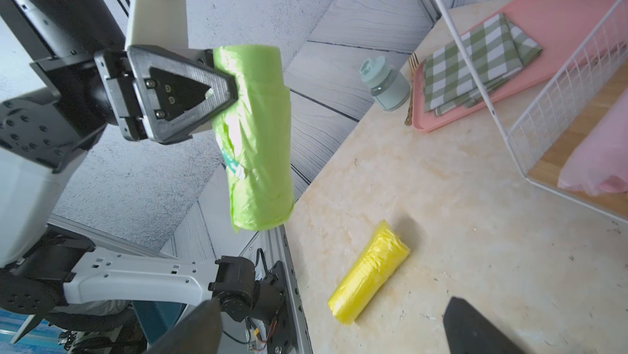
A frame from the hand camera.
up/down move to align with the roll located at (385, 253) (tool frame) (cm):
down 15.5
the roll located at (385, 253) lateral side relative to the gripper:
right
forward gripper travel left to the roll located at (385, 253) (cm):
18.2
